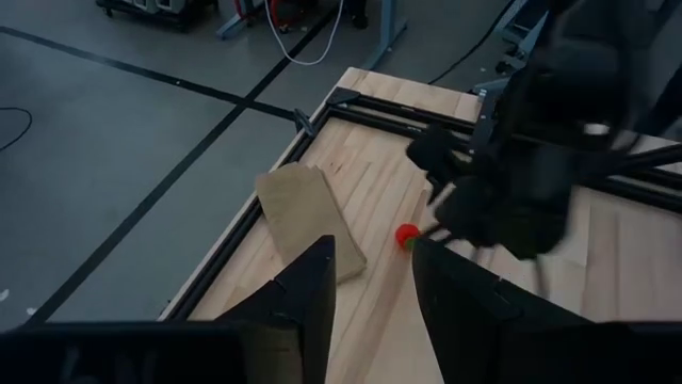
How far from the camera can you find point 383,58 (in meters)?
2.54

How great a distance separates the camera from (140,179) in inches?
72.69

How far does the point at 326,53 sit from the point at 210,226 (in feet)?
5.21

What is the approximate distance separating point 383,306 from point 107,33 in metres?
3.40

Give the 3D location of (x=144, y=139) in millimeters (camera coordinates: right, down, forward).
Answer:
(-1184, -335, 2038)

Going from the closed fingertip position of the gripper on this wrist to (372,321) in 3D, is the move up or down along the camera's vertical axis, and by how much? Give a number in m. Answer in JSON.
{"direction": "down", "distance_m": 0.163}

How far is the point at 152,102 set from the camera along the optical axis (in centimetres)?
224.8

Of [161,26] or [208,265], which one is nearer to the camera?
[208,265]

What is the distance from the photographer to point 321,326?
78mm

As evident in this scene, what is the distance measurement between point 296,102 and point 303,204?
1724 millimetres

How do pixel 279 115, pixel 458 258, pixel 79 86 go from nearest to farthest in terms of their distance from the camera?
pixel 458 258 → pixel 279 115 → pixel 79 86

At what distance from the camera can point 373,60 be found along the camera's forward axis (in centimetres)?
245.6

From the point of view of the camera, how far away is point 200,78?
7.901 feet

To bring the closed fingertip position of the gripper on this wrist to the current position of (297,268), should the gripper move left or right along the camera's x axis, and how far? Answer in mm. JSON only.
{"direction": "left", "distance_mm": 21}

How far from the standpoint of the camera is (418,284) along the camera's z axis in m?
0.10

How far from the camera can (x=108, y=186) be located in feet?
5.99

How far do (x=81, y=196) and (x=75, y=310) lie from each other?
2.126 feet

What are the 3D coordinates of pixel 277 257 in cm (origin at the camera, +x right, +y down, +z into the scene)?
(-10.8, 10.2, 56.9)

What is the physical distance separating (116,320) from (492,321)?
1.71 meters

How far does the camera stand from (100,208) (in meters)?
1.74

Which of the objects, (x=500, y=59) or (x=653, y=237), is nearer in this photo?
(x=653, y=237)

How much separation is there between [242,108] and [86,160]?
926 mm

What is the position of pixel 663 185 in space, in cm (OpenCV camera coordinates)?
(59.0, -1.9, 63.0)

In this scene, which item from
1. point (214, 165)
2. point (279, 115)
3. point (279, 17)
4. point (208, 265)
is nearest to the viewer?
point (208, 265)

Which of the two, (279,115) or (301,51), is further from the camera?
(301,51)

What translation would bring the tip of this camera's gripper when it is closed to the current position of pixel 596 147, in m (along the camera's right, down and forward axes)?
(0.183, -0.055, 0.151)

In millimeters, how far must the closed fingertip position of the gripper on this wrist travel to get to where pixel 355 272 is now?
437
